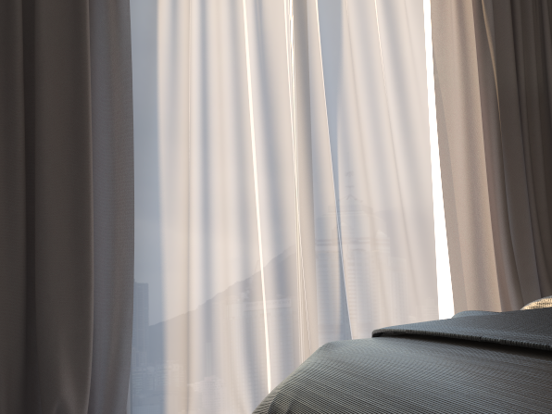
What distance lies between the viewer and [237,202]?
3.49 metres

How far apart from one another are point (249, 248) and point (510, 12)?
185cm

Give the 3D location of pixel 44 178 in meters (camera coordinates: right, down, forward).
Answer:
(-0.81, -0.10, 3.08)

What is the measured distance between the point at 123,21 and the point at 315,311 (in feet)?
4.76

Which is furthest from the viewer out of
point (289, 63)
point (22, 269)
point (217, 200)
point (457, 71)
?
point (457, 71)

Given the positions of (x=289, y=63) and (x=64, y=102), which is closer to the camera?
(x=64, y=102)

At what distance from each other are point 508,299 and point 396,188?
0.78m

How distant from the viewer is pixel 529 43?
4118 mm

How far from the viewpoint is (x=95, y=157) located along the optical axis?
326 cm

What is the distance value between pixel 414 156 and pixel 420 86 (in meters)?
0.36

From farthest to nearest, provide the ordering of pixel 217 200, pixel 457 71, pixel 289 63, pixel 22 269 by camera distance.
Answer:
pixel 457 71 → pixel 289 63 → pixel 217 200 → pixel 22 269

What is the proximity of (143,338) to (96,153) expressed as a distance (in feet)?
2.42

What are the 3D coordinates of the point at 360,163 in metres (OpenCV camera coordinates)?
(0.39, -0.20, 3.70)

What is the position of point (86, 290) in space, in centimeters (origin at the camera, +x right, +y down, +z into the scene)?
(-66, 30, 306)

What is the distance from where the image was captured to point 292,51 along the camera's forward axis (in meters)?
3.70

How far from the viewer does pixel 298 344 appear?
3.49 metres

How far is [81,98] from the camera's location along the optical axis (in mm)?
3170

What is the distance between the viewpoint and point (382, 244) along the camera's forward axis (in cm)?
375

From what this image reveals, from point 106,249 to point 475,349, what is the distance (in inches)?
81.1

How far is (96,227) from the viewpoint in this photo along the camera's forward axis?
322 centimetres

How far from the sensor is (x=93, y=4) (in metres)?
3.33

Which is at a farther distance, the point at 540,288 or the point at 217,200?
the point at 540,288

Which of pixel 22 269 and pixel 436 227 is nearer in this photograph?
pixel 22 269
